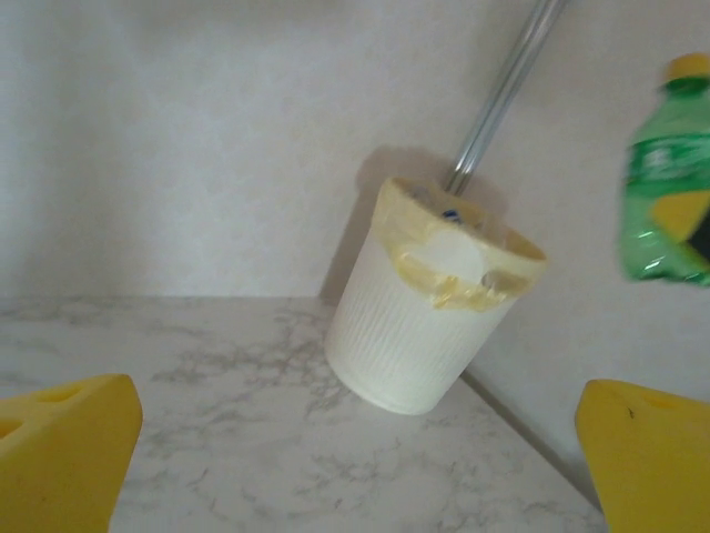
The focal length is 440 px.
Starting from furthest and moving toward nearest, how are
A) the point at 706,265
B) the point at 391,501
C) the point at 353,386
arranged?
1. the point at 353,386
2. the point at 391,501
3. the point at 706,265

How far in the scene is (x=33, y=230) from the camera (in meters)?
0.509

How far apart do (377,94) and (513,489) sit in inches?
24.77

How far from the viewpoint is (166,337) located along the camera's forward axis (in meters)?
0.592

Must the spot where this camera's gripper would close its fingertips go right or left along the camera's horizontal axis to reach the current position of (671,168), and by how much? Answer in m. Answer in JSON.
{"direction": "right", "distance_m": 0.213}

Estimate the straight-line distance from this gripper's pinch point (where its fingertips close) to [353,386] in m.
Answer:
0.586

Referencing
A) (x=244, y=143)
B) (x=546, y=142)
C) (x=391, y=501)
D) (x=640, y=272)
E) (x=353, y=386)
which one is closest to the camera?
(x=640, y=272)

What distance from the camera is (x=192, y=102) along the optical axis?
1.747ft

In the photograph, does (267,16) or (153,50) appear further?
(267,16)

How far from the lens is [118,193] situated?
54.2 cm

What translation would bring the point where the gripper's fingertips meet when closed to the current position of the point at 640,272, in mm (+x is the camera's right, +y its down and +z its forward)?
(198, -24, 203)

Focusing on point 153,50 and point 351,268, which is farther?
point 351,268

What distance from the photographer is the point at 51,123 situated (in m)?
0.460

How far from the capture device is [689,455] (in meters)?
0.065

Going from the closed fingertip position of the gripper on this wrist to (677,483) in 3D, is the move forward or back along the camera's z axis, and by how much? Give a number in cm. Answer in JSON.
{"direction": "back", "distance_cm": 2.8}

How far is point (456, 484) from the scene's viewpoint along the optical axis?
0.581 m

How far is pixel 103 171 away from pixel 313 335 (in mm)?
403

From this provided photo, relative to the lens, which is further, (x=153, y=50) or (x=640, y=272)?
(x=153, y=50)

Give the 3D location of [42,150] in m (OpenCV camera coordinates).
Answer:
(-0.339, -0.124, 0.469)

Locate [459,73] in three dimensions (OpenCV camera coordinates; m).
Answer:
(0.190, -0.341, 0.773)

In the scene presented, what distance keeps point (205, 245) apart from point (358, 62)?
357 mm

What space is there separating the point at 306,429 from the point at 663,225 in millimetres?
447

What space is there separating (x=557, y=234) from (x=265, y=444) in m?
0.613

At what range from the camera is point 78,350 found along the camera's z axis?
506 mm

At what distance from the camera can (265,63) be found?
558 mm

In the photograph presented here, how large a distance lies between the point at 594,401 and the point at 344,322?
23.30 inches

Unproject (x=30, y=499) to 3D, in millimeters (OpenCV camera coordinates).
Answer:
(-50, 36, 66)
